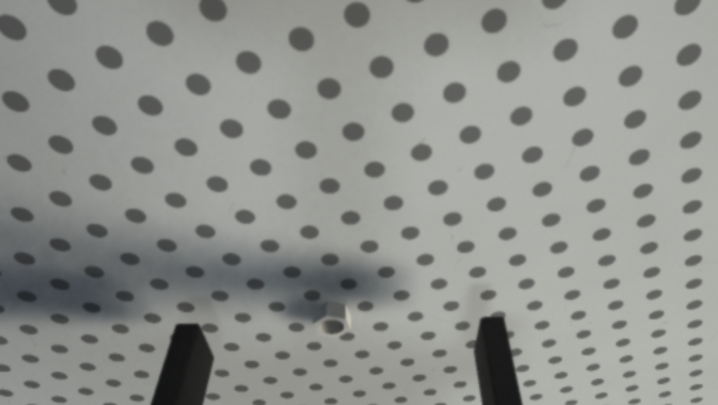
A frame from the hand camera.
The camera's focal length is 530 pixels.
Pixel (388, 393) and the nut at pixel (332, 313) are 2.2 in apart.
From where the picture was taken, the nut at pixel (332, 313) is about 5.8 in away.
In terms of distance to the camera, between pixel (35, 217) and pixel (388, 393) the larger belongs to pixel (388, 393).
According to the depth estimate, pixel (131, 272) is 5.5 in from the camera.
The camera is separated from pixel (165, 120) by 4.3 in.
